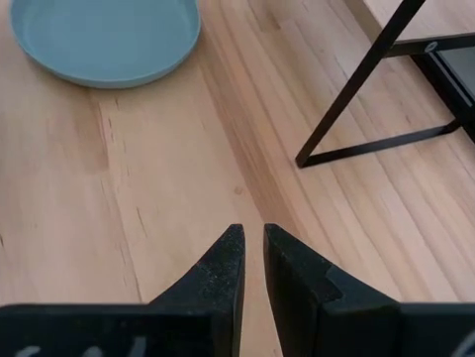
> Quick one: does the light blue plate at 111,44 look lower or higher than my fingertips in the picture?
higher
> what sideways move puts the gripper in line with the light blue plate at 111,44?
12.9 cm to the left
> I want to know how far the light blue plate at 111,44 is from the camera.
32.7 cm
